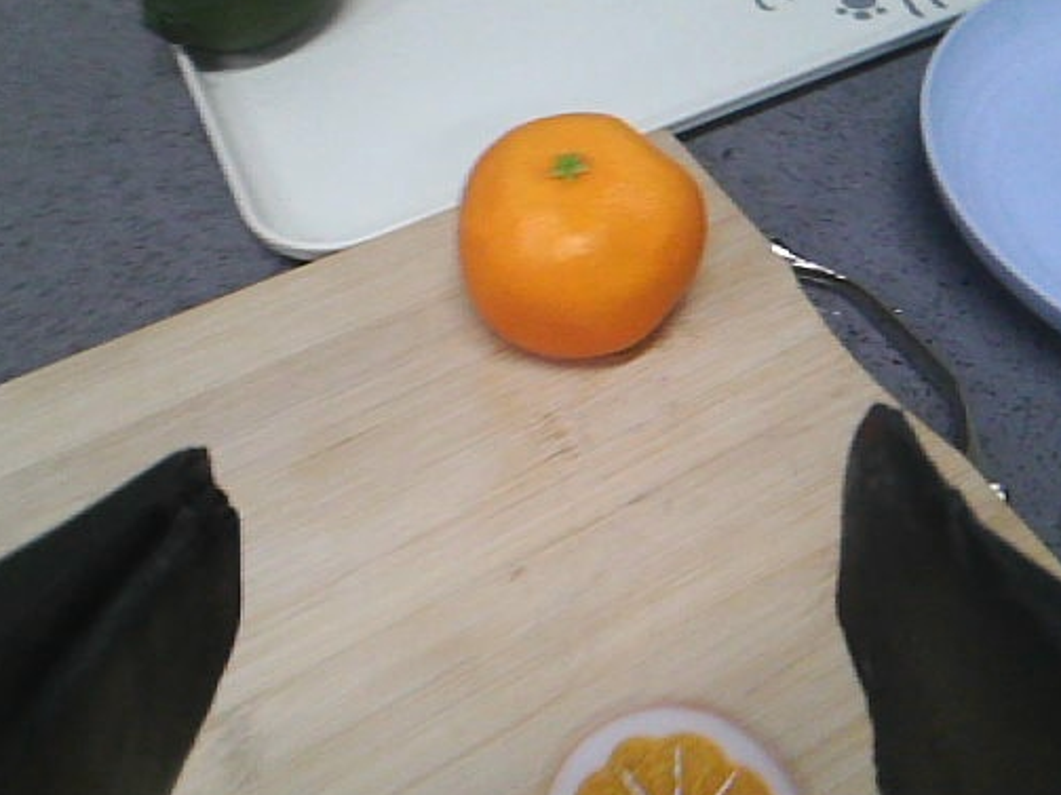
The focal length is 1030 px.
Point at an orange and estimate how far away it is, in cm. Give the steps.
Pixel: (583, 222)
Edge pixels: (458, 235), (705, 235)
Span in the image = 705 - 458 = 247 px
True span ~ 7.2 cm
Distance from the camera = focal length * true span / span in the image = 1030 * 7.2 / 247 = 30.0 cm
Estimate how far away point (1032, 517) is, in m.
0.290
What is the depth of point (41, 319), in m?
0.358
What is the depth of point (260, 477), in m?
0.296
